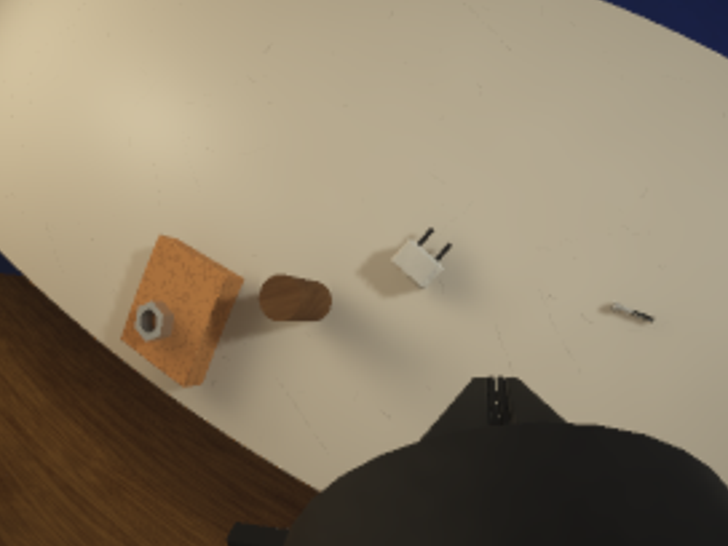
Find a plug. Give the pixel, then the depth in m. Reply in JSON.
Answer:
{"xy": [418, 260], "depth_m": 0.380}

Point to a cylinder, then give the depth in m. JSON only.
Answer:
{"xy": [295, 298], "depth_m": 0.359}

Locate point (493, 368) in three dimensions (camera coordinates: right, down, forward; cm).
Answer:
(10.2, 7.6, 37.6)

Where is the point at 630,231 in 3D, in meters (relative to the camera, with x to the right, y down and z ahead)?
(0.212, -0.035, 0.355)

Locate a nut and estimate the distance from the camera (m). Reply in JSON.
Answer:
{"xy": [148, 322], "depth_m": 0.433}

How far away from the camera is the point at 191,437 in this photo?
95.9 cm

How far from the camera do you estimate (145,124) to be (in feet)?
1.66

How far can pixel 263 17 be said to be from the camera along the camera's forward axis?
1.565 ft

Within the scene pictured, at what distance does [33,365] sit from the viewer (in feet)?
2.90

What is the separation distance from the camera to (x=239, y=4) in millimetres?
490

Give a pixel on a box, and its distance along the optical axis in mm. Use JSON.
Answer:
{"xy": [191, 309], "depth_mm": 426}

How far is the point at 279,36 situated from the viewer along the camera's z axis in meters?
0.47

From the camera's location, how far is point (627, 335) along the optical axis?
0.35 m

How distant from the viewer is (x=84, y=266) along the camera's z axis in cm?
51.4
